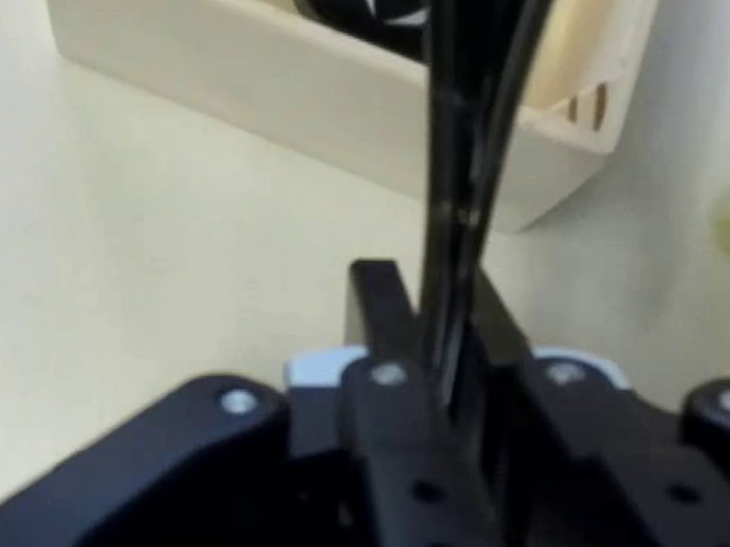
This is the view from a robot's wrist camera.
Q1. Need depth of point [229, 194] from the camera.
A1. 274 mm

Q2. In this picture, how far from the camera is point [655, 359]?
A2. 286 mm

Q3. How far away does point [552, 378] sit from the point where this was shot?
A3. 132 mm

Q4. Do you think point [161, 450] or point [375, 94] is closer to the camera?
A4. Point [161, 450]

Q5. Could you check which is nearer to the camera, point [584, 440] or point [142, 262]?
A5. Point [584, 440]

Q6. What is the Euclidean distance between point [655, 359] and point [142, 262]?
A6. 134 mm

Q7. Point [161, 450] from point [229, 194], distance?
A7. 169 mm

